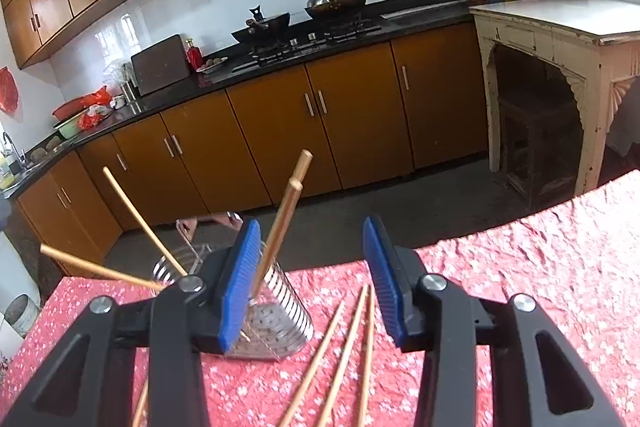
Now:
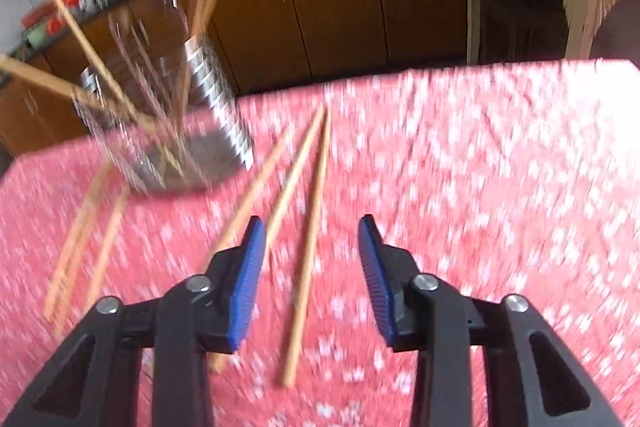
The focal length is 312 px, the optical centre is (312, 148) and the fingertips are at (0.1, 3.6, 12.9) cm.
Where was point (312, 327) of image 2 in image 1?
out of view
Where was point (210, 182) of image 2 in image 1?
[277, 354]
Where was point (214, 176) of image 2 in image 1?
[279, 347]
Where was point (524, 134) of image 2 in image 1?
[535, 291]
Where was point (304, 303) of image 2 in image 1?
out of view
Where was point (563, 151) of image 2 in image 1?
[565, 303]
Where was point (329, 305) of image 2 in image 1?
out of view
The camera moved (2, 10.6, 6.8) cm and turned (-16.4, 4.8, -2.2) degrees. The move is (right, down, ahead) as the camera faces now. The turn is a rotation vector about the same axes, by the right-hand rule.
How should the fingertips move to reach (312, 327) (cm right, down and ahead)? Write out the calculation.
Same point in image 1: out of view, so can't triangulate
Depth ≈ 17.4 cm
Right of the camera ≈ 0.0 cm
Down from the camera ≈ 11.3 cm
From the fingertips = (right, down, depth) − fingertips = (0.0, 11.3, 17.4) − (0.1, 3.6, 12.9) = (-0.1, 7.7, 4.5) cm
Would closing now pinch that exact spot? no
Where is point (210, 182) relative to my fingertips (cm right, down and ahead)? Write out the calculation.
Same point in image 1: (277, 354)
Lens distortion: too large to triangulate
Depth ≈ 27.6 cm
Right of the camera ≈ -9.4 cm
Down from the camera ≈ 3.1 cm
From the fingertips = (right, down, depth) − fingertips = (-9.4, 3.1, 27.6) − (0.1, 3.6, 12.9) = (-9.5, -0.5, 14.7) cm
Would closing now pinch that exact spot? no
